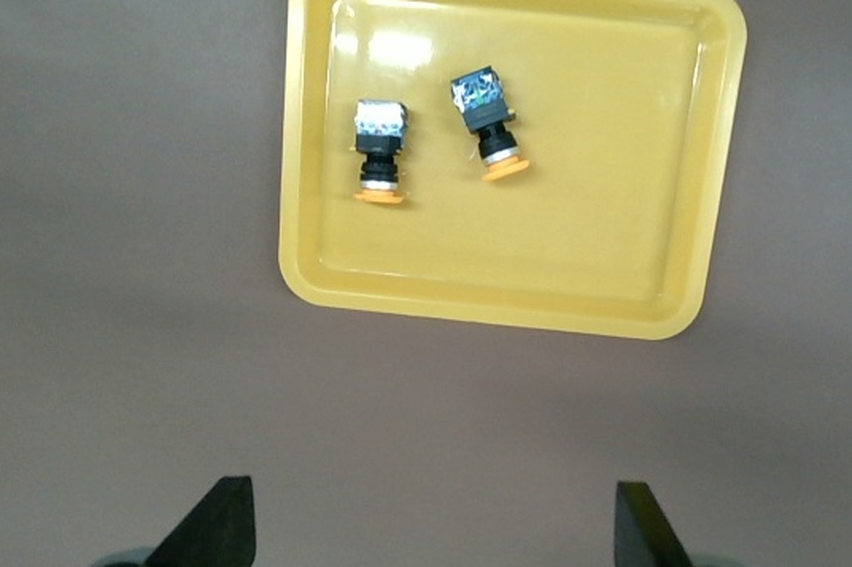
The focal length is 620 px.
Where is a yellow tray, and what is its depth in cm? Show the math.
Pixel: (620, 69)
Edges: (285, 123), (723, 166)
Apparent size = √((723 - 285)² + (166 - 123)²) = 440 px
Actual size ≈ 33.4 cm
Depth = focal length · actual size / apparent size = 620 · 33.4 / 440 = 47.1 cm
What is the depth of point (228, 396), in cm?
53.7
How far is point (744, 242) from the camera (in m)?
0.50
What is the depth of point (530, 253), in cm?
50.6
